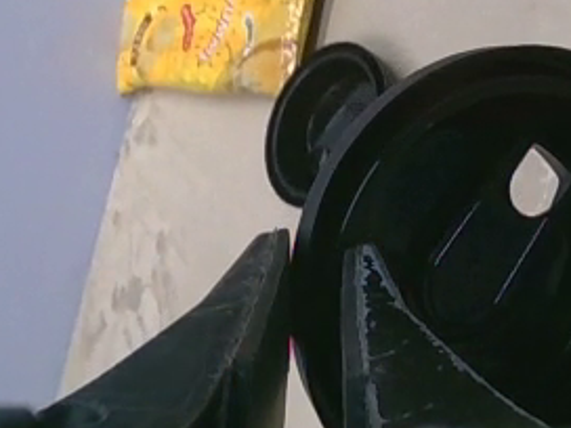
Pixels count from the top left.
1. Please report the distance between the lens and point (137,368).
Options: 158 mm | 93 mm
93 mm
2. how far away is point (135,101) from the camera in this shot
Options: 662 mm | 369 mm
662 mm
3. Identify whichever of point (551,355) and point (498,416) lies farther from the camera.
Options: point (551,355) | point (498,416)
point (551,355)
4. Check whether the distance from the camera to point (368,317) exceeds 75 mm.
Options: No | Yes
Yes
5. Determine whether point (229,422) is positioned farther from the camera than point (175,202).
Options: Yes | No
No
